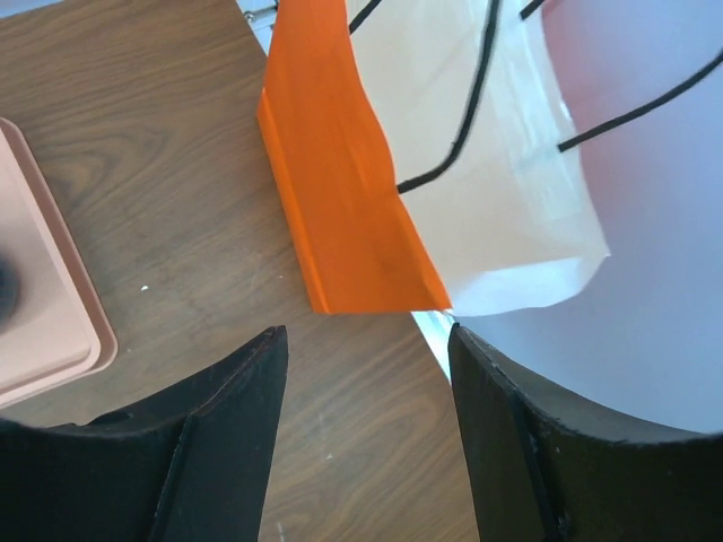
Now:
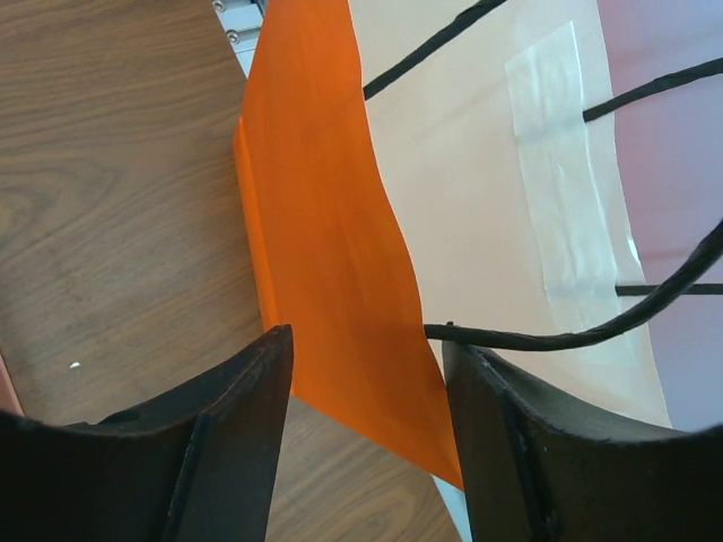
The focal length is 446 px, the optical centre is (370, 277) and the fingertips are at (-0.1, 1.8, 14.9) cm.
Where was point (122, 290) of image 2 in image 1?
[176, 228]
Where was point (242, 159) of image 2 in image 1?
[267, 121]
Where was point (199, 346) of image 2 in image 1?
[241, 271]
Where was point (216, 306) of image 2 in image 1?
[252, 239]
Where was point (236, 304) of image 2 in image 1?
[269, 237]
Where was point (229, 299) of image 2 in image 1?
[262, 233]
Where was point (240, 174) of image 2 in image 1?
[265, 132]
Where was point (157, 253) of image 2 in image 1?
[202, 197]
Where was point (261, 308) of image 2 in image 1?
[293, 240]
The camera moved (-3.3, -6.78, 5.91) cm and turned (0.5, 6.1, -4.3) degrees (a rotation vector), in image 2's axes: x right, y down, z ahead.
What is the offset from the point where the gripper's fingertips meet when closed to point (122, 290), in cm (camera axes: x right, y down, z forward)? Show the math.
In image 1: (176, 228)
Lens distortion: small
Without the rotation = (176, 228) rotated by (-0.5, -6.1, 4.3) degrees = (121, 212)
Shift in y = 212 − 290 = -78 px
Pixels from centre = 212 − 277 = -65 px
Depth = (focal length × move down − pixels from centre × move ahead) / shift = (446 × (-6.78) − (-65) × 5.91) / (-78) = (-3023.88 − (-384.15)) / (-78) = -2639.73 / (-78) = 33.8 cm
Right of the camera ≈ -19.0 cm
Down from the camera ≈ 1.0 cm
From the fingertips = (right, down, depth) − fingertips = (-19.0, 1.0, 33.8) − (-0.1, 1.8, 14.9) = (-18.9, -0.8, 18.9) cm
If I closed now, would that point be between the fingertips? no
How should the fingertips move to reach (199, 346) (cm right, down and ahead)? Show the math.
In image 1: (241, 271)
Lens distortion: small
Without the rotation = (241, 271) rotated by (-0.5, -6.1, 4.3) degrees = (188, 263)
Shift in y = 263 − 346 = -83 px
Pixels from centre = 263 − 277 = -14 px
Depth = (focal length × move down − pixels from centre × move ahead) / shift = (446 × (-6.78) − (-14) × 5.91) / (-83) = (-3023.88 − (-82.74)) / (-83) = -2941.14 / (-83) = 35.4 cm
Right of the camera = (x − centre x) × depth / focal length = (199 − 370) × 35.4 / 446 = -13.6 cm
Down from the camera = (y − centre y) × depth / focal length = (346 − 277) × 35.4 / 446 = 5.5 cm
From the fingertips = (right, down, depth) − fingertips = (-13.6, 5.5, 35.4) − (-0.1, 1.8, 14.9) = (-13.5, 3.7, 20.5) cm
If I closed now, would that point be between the fingertips? no
